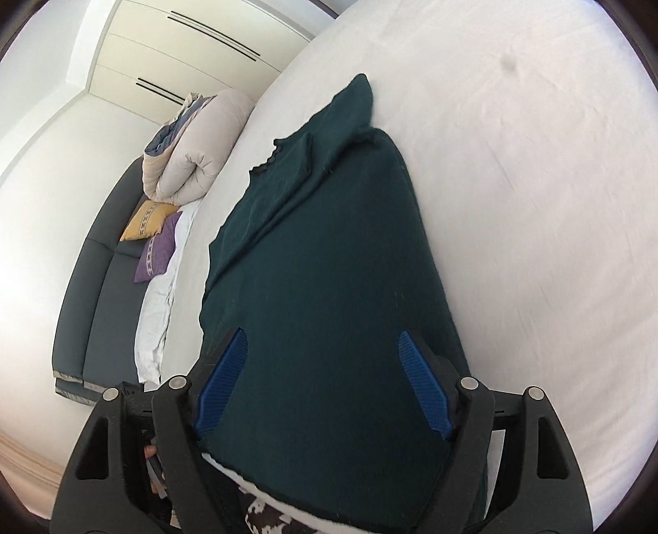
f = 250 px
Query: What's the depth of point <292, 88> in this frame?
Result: Approx. 33.3 in
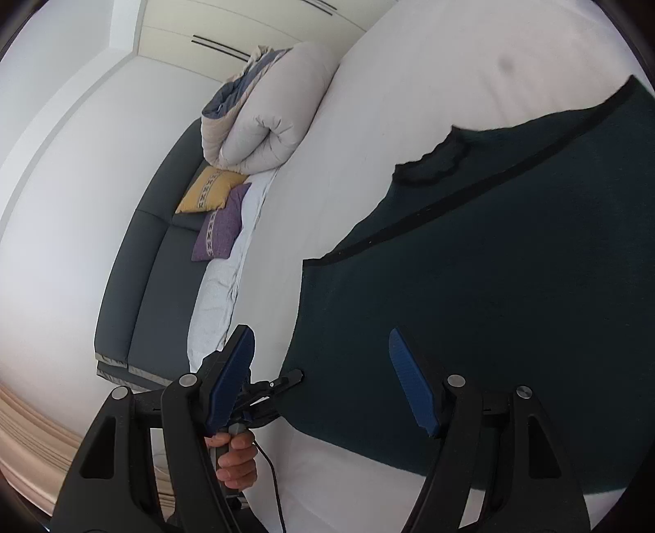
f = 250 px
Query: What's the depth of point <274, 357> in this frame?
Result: Approx. 21.0 in
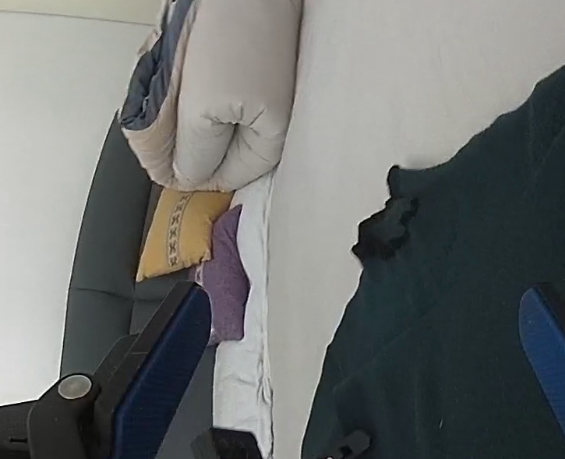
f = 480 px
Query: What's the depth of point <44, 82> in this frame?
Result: Approx. 99.3 in
